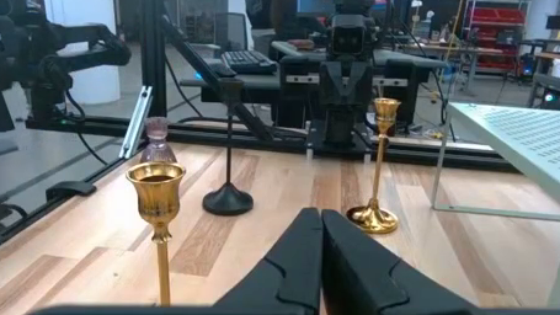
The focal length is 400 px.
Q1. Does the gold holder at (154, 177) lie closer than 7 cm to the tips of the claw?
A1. no

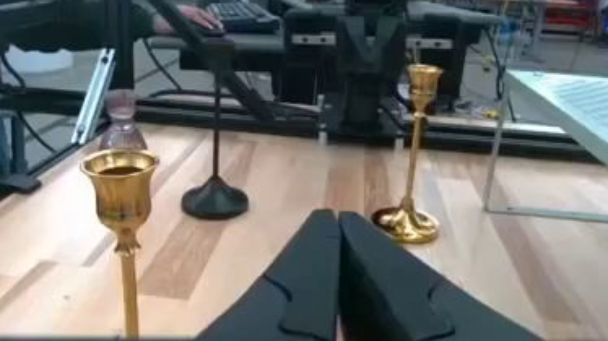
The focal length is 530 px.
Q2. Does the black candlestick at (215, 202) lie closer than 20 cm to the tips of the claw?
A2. no

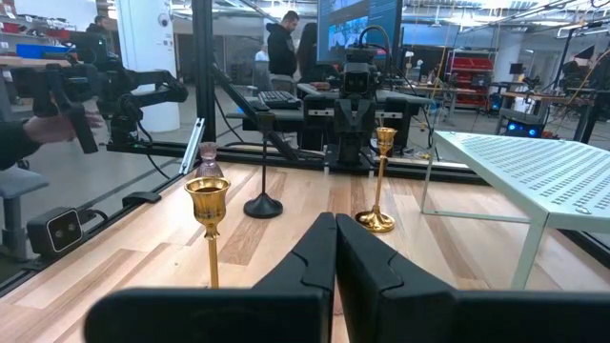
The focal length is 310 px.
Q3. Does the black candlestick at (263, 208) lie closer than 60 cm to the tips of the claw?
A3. yes

